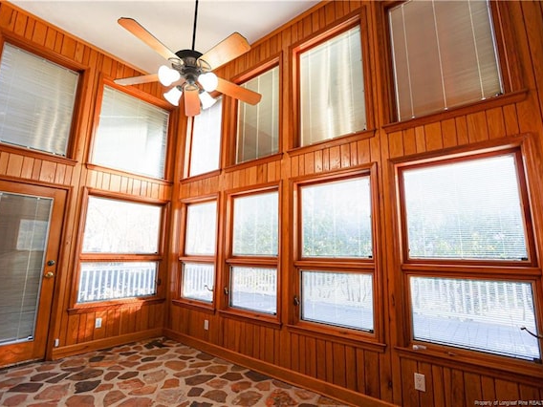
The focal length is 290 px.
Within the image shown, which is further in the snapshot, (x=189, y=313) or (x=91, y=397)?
(x=189, y=313)

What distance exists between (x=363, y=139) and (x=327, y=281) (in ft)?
4.72

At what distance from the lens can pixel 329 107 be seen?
318 cm

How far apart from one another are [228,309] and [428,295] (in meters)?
2.30

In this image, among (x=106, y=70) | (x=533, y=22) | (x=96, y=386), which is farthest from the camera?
(x=106, y=70)

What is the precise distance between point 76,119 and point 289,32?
3023 millimetres

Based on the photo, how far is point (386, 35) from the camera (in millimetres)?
2845

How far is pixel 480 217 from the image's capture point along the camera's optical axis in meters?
2.19

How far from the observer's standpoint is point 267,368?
3055 millimetres

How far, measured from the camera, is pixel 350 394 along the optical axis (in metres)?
2.47

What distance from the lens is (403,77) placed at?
2.73 meters

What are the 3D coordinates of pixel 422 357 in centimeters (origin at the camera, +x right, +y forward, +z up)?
(115, 220, -118)

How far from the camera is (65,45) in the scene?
12.4 ft

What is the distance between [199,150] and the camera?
15.0 ft

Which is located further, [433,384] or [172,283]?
[172,283]

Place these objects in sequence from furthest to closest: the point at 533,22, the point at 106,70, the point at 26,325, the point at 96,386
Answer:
the point at 106,70
the point at 26,325
the point at 96,386
the point at 533,22

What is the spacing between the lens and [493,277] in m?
2.04

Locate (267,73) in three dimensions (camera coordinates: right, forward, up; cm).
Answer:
(-6, 387, 176)

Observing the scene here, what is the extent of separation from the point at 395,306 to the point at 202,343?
2558 mm

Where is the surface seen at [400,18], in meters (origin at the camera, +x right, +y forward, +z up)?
(1.27, 2.83, 1.82)

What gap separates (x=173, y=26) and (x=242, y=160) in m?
1.88

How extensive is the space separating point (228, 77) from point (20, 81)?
255 centimetres

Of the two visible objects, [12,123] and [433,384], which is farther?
[12,123]
